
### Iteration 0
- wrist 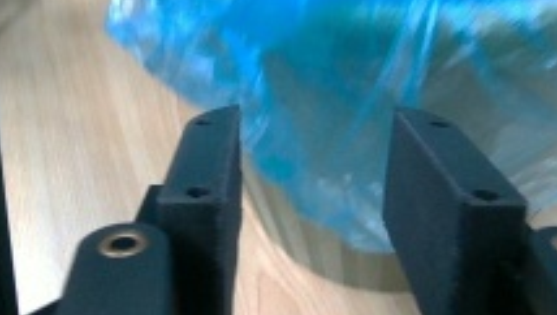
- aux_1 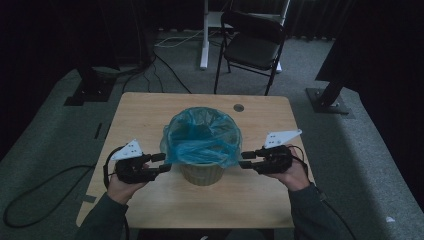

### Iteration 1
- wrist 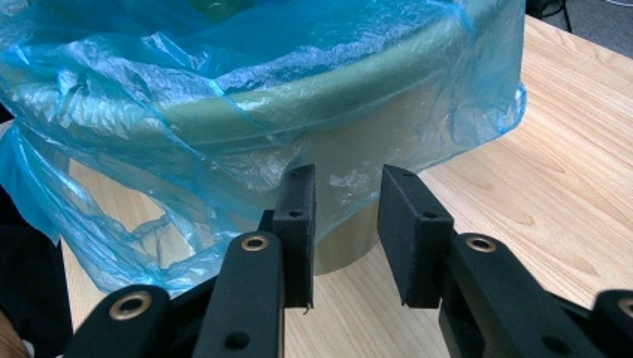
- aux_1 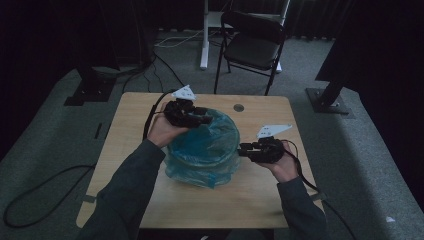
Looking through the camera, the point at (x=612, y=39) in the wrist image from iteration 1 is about 128.5 cm away.
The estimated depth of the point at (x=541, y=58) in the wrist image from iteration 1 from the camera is 37.2 cm.
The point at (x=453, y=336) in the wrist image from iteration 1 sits 6.7 cm from the camera.
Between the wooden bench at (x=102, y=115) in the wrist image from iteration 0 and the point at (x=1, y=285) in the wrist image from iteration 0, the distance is 12.0 cm.
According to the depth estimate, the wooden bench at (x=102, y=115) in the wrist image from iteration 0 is 37.2 cm from the camera.
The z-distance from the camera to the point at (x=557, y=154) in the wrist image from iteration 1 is 29.4 cm.
